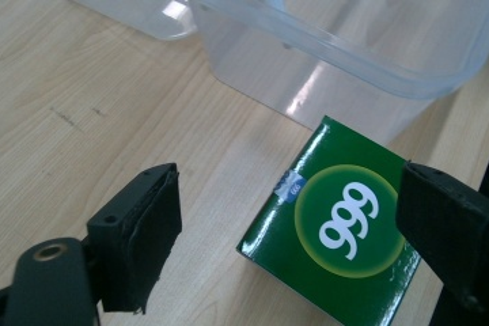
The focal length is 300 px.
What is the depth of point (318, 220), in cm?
14.3
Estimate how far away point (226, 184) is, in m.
0.23
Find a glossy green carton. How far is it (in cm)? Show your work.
Location: (322, 238)
Opposite edges: (304, 296), (398, 156)
Apparent size = sqrt((398 - 304)^2 + (296 - 156)^2) = 169 px
Physical size: about 8.5 cm
Depth = focal length * physical size / apparent size = 300 * 8.5 / 169 = 15.1 cm
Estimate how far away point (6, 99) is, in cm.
26.2
